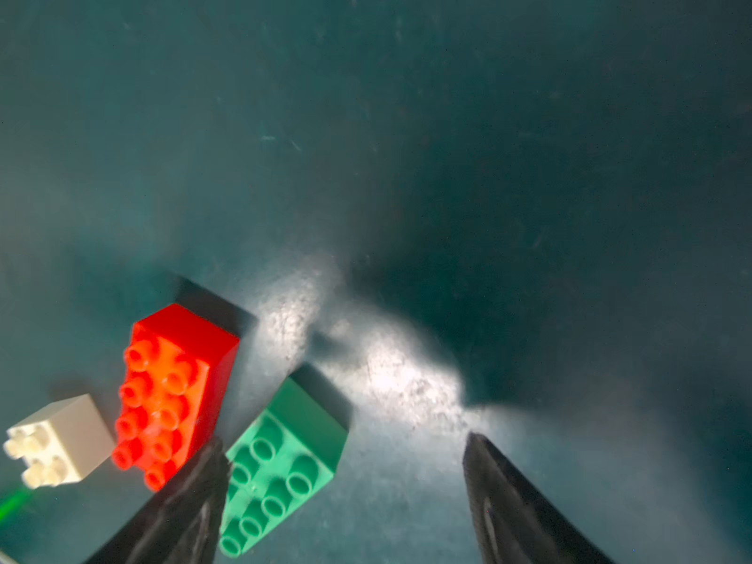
- fingertip plane to the green brick (cm): 1.0
- the green brick left/right of gripper: left
